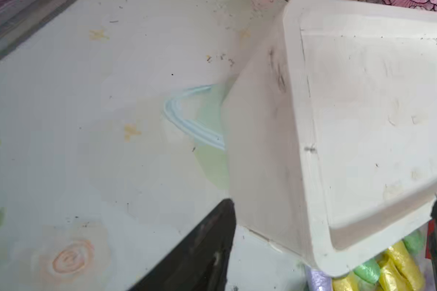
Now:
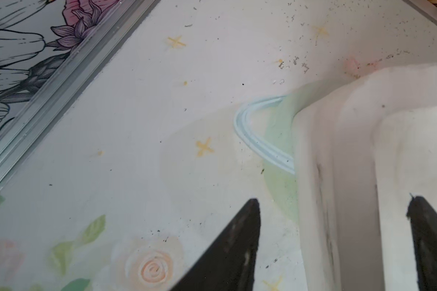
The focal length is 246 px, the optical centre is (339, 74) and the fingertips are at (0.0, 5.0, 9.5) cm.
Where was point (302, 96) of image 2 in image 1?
[229, 85]
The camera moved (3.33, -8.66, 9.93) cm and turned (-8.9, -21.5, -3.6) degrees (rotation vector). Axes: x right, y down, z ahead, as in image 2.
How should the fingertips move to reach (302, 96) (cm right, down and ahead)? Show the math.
Same point in image 1: (229, 85)
Lens distortion: small
Corrected for the turn = (229, 85) rotated by (8.9, 21.5, 3.6) degrees = (328, 43)
Parallax in y = 43 - 96 = -53 px
Pixels from centre = 43 - 74 = -31 px
Depth = (focal length × move down - pixels from centre × move ahead) / parallax = (246 × (-8.66) - (-31) × 9.93) / (-53) = (-2130.36 - (-307.83)) / (-53) = -1822.53 / (-53) = 34.4 cm
Right of the camera ≈ -5.2 cm
Down from the camera ≈ 2.9 cm
From the fingertips = (right, down, depth) - fingertips = (-5.2, 2.9, 34.4) - (0.0, 5.0, 9.5) = (-5.2, -2.1, 24.9) cm
Would the fingertips close on that exact spot? no
